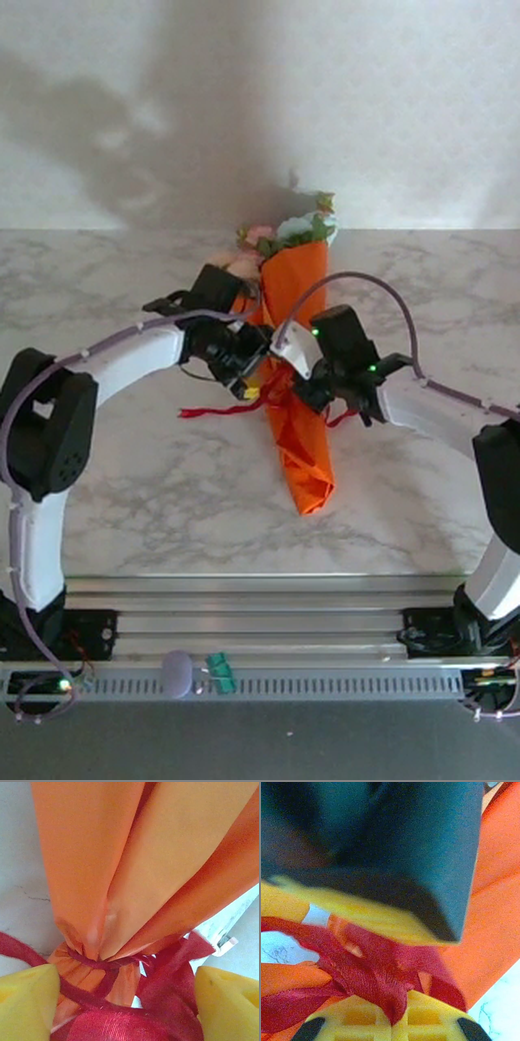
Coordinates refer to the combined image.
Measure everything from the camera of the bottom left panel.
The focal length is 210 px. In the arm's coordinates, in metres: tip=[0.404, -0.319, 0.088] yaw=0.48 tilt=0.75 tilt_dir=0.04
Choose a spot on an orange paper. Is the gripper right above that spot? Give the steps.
Orange paper: at (158, 863)
Where the gripper would land: (94, 939)
Gap right in the picture ≈ 0.027 m
Gap up in the picture ≈ 0.043 m
Picture right, in the arm's axes = (cos(yaw), sin(yaw)) = (cos(0.48), sin(0.48)) = (0.887, 0.462)
Picture up, in the arm's axes = (-sin(yaw), cos(yaw)) = (-0.462, 0.887)
Move = gap right × picture right + gap up × picture up = 0.027 × (0.887, 0.462) + 0.043 × (-0.462, 0.887) = (0.004, 0.051) m
Target = tip + move = (0.404, -0.319) + (0.004, 0.051) = (0.408, -0.268) m
Distance to move = √(0.004² + 0.051²) = 0.051 m
Lined up (within 0.02 m)? 0.051 ≥ 0.02, so no
